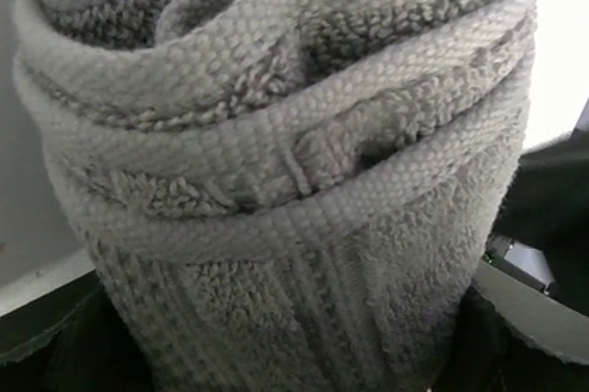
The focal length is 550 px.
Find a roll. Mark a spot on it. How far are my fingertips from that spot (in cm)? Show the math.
Where the fingertips would meet: at (299, 225), depth ≈ 14.8 cm
Roll: at (280, 115), depth ≈ 6.2 cm
Ahead = object depth − fingertip depth = 6.2 − 14.8 = -8.6 cm
Right of the fingertips ≈ 0.3 cm
Down from the fingertips ≈ -2.7 cm
Distance = √(ahead² + right² + down²) = √((-8.6)² + 0.3² + (-2.7)²) = 9.0 cm
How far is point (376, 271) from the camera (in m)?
0.07
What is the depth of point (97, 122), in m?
0.06
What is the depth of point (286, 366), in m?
0.08
